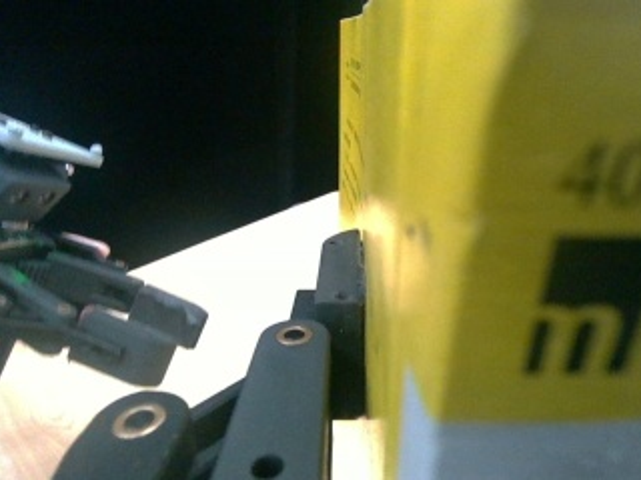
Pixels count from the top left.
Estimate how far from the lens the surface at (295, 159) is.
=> Maybe 66.3 inches.
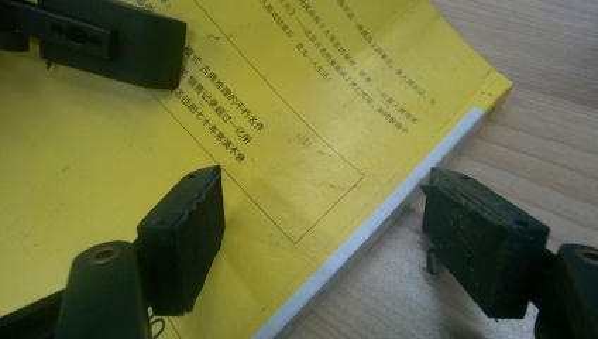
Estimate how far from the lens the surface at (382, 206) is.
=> Maybe 4.0 inches.
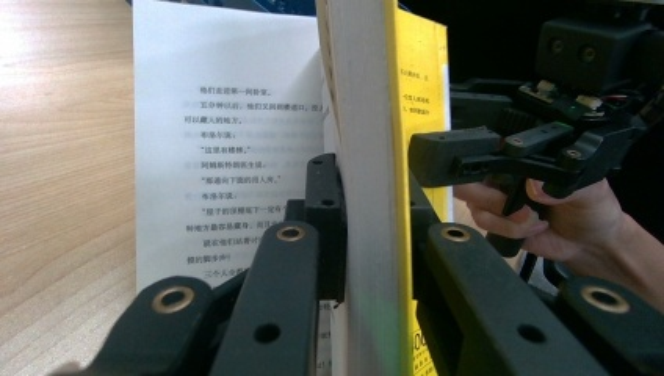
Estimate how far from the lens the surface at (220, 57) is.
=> Maybe 5.8 inches.
